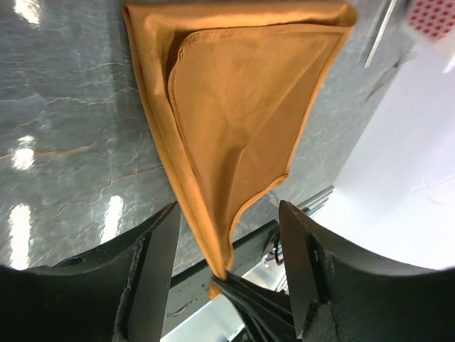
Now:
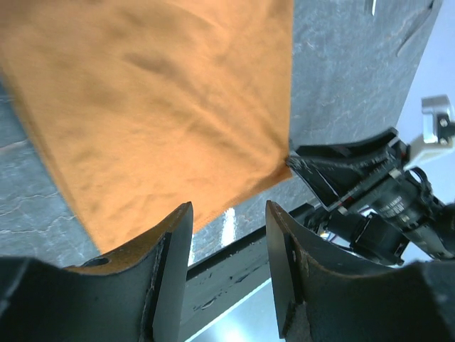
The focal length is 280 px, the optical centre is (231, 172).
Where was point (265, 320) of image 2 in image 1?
[213, 324]
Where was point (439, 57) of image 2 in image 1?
[391, 107]
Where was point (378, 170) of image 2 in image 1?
moved
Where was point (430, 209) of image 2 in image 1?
moved
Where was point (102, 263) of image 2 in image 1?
on the gripper
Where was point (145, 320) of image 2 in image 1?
on the gripper
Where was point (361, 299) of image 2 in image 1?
on the gripper
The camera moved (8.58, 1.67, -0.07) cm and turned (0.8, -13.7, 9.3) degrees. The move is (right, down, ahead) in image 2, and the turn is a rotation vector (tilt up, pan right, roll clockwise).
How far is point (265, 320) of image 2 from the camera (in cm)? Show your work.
Same point in image 1: (213, 324)
Lens distortion: small
With the camera's turn undone = (213, 324) rotated by (-0.8, 13.7, -9.3) degrees = (307, 328)
Parallax in x = 307 - 265 = 42 px
Pixels from centre = 307 - 231 = 76 px
Depth = (focal length * move right - pixels from centre * move ahead) / parallax = (280 * 8.58 - 76 * (-0.07)) / 42 = (2402.4 - (-5.32)) / 42 = 2407.72 / 42 = 57.3 cm
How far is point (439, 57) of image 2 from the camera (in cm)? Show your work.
Same point in image 1: (391, 107)
Lens distortion: small
With the camera's turn undone = (391, 107) rotated by (-0.8, 13.7, -9.3) degrees = (479, 64)
Parallax in x = 479 - 439 = 40 px
Pixels from centre = 479 - 231 = 248 px
Depth = (focal length * move right - pixels from centre * move ahead) / parallax = (280 * 8.58 - 248 * (-0.07)) / 40 = (2402.4 - (-17.36)) / 40 = 2419.76 / 40 = 60.5 cm
